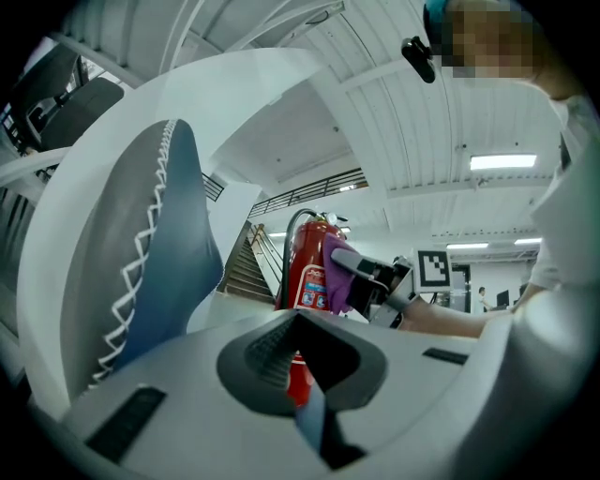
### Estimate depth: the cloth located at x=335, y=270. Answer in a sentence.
Measured from the camera, the cloth located at x=335, y=270 is 0.24 m away.

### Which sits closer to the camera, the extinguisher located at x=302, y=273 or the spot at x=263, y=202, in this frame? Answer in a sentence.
Of the extinguisher located at x=302, y=273 and the spot at x=263, y=202, the shallower in depth is the extinguisher located at x=302, y=273.

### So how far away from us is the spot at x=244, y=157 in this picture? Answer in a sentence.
The camera sees the spot at x=244, y=157 at a depth of 5.34 m.

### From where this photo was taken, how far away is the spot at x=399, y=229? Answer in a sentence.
The estimated depth of the spot at x=399, y=229 from the camera is 3.10 m.

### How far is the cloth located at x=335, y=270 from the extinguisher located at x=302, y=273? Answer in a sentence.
A string stretched from the cloth located at x=335, y=270 to the extinguisher located at x=302, y=273 would measure 0.06 m.

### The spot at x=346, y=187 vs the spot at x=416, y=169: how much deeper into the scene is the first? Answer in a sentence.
From the camera, the spot at x=346, y=187 is more distant than the spot at x=416, y=169 by 1.48 m.

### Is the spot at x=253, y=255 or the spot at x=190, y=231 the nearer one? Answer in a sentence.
From the camera's viewpoint, the closer of the spot at x=253, y=255 and the spot at x=190, y=231 is the spot at x=190, y=231.

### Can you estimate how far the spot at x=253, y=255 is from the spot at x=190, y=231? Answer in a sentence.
The spot at x=190, y=231 and the spot at x=253, y=255 sit about 3.92 m from each other.

